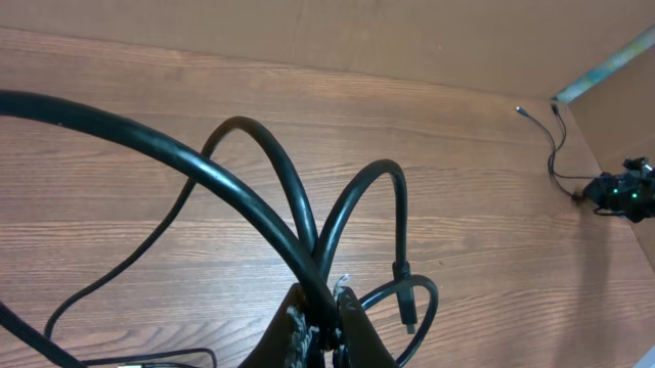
How far is the spot at (616, 86) beyond the spot at (339, 126) as seen from the camera? No need to be exact. Spell it out.
Answer:
eighteen centimetres
The spot at (618, 133) or the spot at (22, 213): which one is farther away from the camera?
Answer:
the spot at (618, 133)
What's farther from the viewpoint: the spot at (82, 186) or the spot at (495, 316)?
Answer:
the spot at (495, 316)
